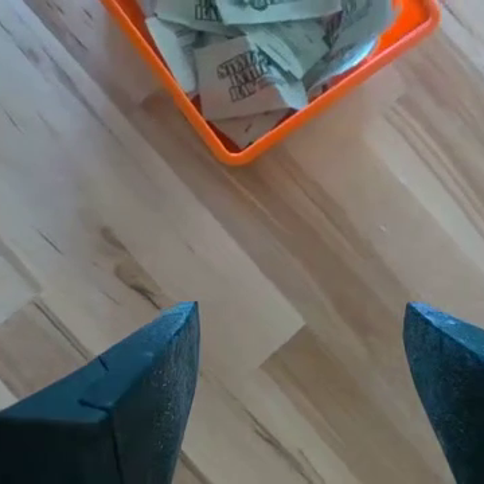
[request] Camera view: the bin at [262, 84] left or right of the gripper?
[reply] Left.
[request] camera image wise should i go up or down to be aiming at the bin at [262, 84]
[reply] Up.
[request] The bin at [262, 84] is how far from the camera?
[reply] 19.7 centimeters.
